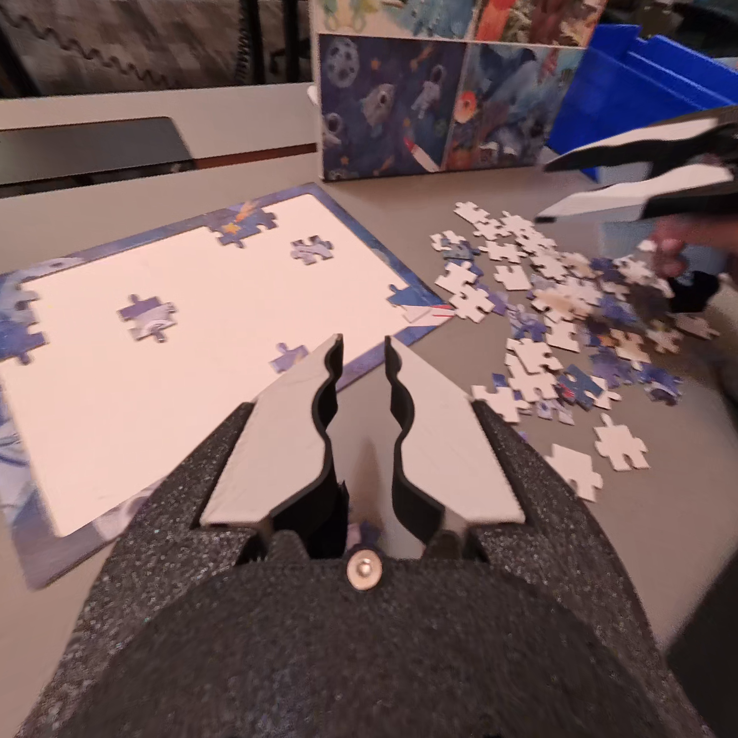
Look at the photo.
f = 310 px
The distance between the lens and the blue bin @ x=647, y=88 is 338 mm.
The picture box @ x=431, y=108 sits 322 mm from the camera.
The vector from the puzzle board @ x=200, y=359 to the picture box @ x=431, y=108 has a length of 339 mm.
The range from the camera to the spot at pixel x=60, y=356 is 199 mm.
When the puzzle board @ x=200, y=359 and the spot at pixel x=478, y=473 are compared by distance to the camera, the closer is the spot at pixel x=478, y=473.
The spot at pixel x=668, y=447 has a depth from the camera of 228 mm.
